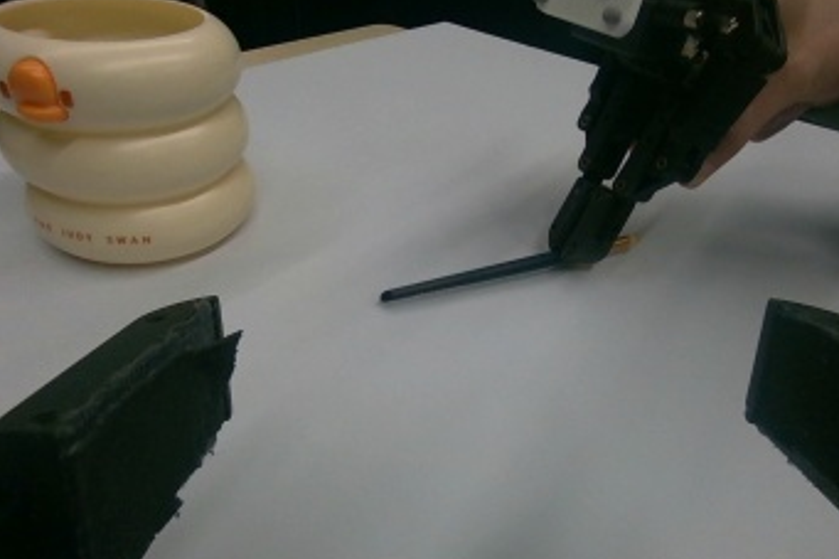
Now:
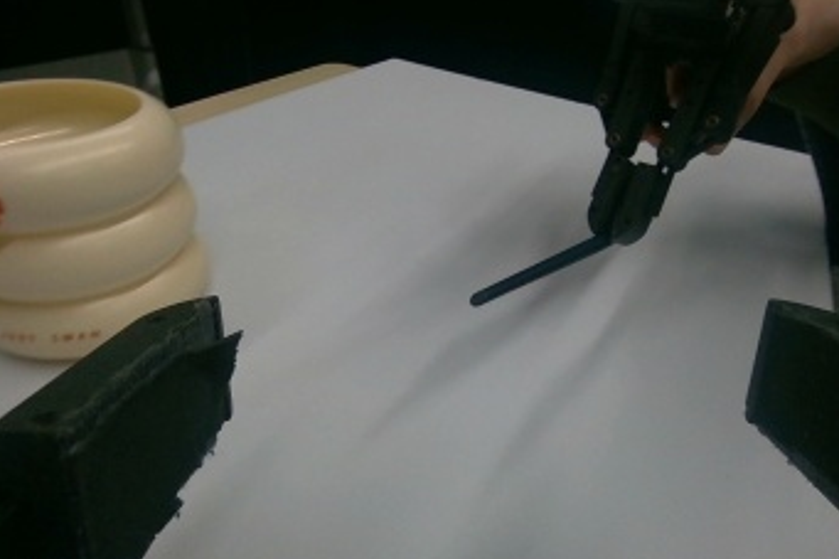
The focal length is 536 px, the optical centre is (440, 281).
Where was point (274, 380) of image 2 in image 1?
[309, 303]
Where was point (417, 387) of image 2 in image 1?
[446, 324]
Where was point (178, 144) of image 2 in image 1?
[235, 67]
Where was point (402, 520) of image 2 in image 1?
[423, 440]
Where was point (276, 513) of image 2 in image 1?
[303, 419]
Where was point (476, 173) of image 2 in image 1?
[520, 135]
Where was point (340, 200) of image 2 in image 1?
[384, 148]
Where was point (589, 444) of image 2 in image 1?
[612, 393]
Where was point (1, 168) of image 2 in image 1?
[72, 63]
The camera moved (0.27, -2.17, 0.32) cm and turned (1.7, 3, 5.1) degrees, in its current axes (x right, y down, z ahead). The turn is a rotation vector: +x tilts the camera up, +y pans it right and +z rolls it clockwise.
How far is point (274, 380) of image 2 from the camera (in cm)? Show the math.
In image 1: (309, 303)
Lens distortion: small
Without the rotation = (309, 303) rotated by (-1.7, -3, -5.1) degrees = (282, 332)
Shift in y = 332 - 380 = -48 px
Pixels from centre = 332 - 281 = 51 px
Depth = (focal length · move down - pixels from centre · move ahead) / shift = (536 · (-2.17) - 51 · 0.32) / (-48) = (-1163.12 - 16.32) / (-48) = -1179.44 / (-48) = 24.6 cm
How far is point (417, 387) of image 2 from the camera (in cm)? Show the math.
In image 1: (446, 324)
Lens distortion: small
Without the rotation = (446, 324) rotated by (-1.7, -3, -5.1) degrees = (422, 341)
Shift in y = 341 - 387 = -46 px
Pixels from centre = 341 - 281 = 60 px
Depth = (focal length · move down - pixels from centre · move ahead) / shift = (536 · (-2.17) - 60 · 0.32) / (-46) = (-1163.12 - 19.2) / (-46) = -1182.32 / (-46) = 25.7 cm
